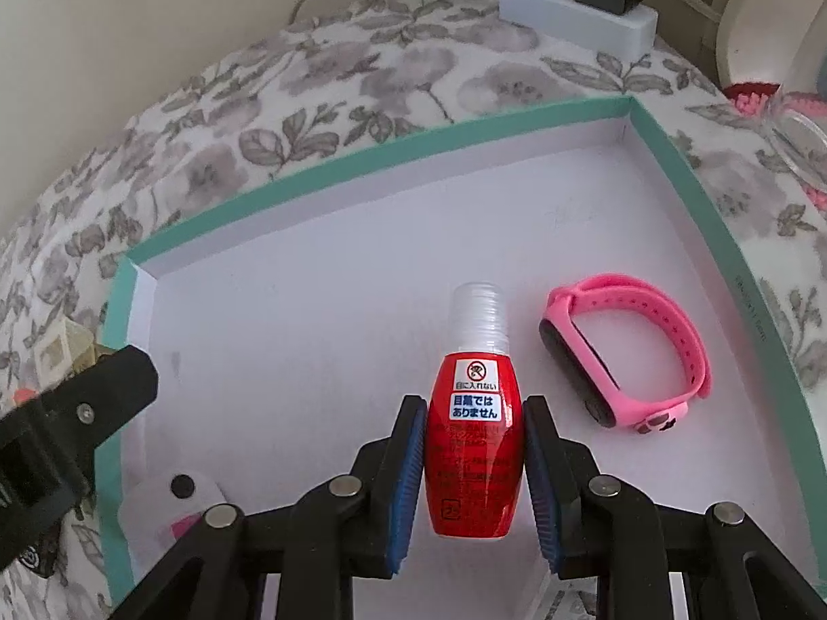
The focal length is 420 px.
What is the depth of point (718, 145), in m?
0.196
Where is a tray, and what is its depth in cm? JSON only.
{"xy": [286, 314], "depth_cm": 17.9}
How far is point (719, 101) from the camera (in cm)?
21.2
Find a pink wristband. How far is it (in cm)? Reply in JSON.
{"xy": [606, 289], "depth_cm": 14.7}
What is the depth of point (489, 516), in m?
0.101
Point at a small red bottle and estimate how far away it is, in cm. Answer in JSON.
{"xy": [474, 446], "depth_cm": 10.2}
